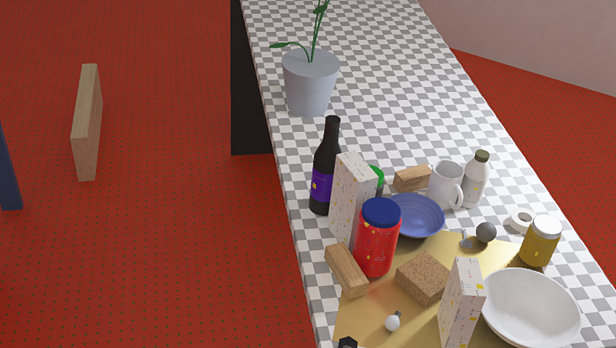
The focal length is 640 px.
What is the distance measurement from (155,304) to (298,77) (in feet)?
3.68

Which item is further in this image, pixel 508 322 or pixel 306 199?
pixel 306 199

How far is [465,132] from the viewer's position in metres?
1.65

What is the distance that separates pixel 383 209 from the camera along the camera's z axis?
1.18m

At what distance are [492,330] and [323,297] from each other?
1.025 ft

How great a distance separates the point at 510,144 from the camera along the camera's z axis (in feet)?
5.34

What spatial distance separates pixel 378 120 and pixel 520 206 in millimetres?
422

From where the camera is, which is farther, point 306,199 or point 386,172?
point 386,172

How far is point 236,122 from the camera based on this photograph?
282.8cm

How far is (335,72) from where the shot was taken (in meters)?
1.57

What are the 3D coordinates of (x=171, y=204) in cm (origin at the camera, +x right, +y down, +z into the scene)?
(-56.4, 12.5, 266.7)

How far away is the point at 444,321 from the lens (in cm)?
112.9

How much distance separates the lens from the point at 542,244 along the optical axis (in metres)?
1.26

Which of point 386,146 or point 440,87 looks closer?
point 386,146

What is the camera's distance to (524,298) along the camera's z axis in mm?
1225

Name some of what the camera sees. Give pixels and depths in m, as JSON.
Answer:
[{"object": "box", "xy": [423, 278], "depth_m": 1.218}, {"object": "mug", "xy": [446, 186], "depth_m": 1.377}, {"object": "bowl", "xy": [419, 215], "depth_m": 1.391}, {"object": "bottle", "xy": [475, 179], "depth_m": 1.377}]

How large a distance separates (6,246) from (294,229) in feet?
5.11

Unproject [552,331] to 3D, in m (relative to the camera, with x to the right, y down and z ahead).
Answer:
(0.444, 0.287, 1.171)
